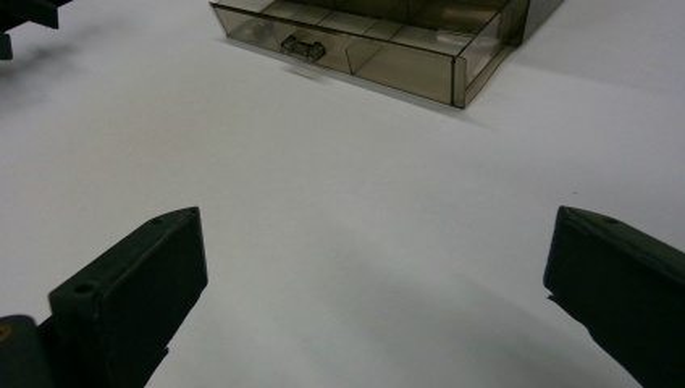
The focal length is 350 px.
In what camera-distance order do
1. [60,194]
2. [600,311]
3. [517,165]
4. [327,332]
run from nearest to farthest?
[600,311] < [327,332] < [517,165] < [60,194]

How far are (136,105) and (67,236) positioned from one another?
0.387ft

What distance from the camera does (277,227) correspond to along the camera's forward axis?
16.3 centimetres

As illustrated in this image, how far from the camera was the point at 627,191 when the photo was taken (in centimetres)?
13.7

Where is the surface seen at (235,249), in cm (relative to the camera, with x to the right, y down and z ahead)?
(-4.9, 2.6, 16.0)

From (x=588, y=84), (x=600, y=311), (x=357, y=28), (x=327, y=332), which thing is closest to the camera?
(x=600, y=311)

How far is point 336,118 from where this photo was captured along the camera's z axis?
20.4 centimetres

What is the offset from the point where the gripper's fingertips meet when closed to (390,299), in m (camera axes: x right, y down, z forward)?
(0.009, 0.033, 0.017)

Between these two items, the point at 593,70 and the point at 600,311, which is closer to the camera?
the point at 600,311

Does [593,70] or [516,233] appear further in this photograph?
[593,70]

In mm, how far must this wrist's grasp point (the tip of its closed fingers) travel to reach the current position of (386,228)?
39

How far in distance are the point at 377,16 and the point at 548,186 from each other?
0.186 metres

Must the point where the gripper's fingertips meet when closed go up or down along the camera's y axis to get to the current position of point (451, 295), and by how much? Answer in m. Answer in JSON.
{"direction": "down", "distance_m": 0.030}

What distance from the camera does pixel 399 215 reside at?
0.152m

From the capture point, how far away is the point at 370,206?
15.9 cm

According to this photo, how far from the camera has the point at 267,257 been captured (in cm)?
15.3

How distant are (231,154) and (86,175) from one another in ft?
0.331

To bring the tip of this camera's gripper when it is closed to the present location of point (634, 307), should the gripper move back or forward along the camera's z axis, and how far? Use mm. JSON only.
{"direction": "back", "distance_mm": 46}

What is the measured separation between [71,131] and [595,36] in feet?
1.172

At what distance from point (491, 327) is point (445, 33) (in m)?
0.192

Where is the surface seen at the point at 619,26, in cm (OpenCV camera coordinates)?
(16.1, -9.7, 20.3)

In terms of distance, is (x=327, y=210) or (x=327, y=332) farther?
(x=327, y=210)

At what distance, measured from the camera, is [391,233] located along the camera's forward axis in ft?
0.484

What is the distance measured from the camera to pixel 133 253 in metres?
0.065

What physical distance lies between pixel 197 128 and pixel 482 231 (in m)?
0.183

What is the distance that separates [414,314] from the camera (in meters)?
0.125

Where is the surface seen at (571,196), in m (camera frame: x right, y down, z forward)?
(0.092, 0.001, 0.141)
